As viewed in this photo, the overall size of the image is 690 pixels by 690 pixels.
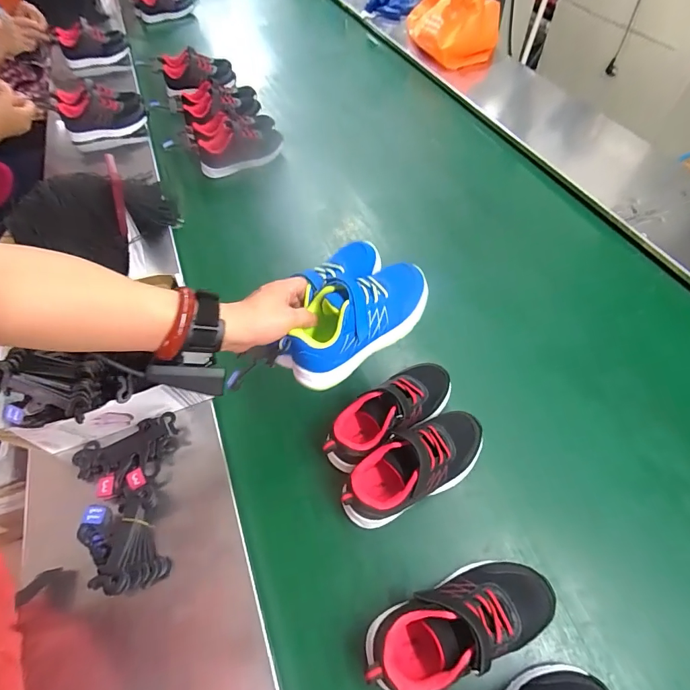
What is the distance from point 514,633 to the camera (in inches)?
14.91

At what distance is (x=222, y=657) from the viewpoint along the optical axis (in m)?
0.432

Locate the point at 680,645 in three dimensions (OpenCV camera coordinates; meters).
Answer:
(0.355, 0.318, 0.418)

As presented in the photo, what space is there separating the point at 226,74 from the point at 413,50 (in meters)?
0.572

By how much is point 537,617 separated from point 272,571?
0.291 metres

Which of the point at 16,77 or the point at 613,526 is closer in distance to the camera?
the point at 613,526

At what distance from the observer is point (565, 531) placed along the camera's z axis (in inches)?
20.10

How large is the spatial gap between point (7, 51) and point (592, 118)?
2.173 meters

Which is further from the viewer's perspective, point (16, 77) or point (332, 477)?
point (16, 77)

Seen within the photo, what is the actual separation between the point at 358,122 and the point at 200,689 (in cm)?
118.5

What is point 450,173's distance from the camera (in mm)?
920

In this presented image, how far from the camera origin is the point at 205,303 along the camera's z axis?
0.376m

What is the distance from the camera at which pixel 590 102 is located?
1659mm

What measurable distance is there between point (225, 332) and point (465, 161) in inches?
31.45

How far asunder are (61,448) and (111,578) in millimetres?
198

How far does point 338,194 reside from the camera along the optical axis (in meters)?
0.855

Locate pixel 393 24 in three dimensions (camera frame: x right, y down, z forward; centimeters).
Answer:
(16.6, -110.5, 136.3)

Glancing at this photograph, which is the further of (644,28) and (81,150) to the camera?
(644,28)

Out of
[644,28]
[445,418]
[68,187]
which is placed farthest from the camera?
[644,28]

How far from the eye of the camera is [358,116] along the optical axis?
3.537ft

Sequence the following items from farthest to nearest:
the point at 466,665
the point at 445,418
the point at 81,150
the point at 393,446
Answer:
the point at 81,150 → the point at 445,418 → the point at 393,446 → the point at 466,665

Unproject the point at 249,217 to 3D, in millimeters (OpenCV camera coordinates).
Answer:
(-203, -271, 842)

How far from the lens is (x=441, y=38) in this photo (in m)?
1.123
